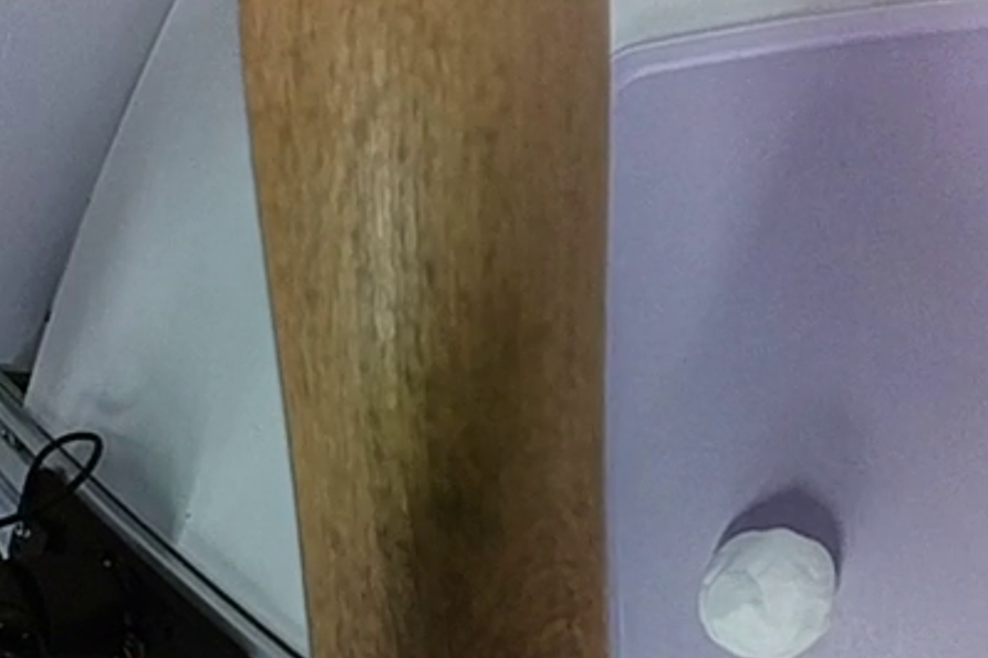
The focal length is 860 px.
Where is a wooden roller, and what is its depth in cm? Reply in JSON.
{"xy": [427, 35], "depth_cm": 5.3}
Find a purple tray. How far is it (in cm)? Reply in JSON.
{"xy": [895, 337], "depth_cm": 27.9}
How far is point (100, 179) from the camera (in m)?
0.479
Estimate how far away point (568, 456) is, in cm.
6.5
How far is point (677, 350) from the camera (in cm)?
31.6
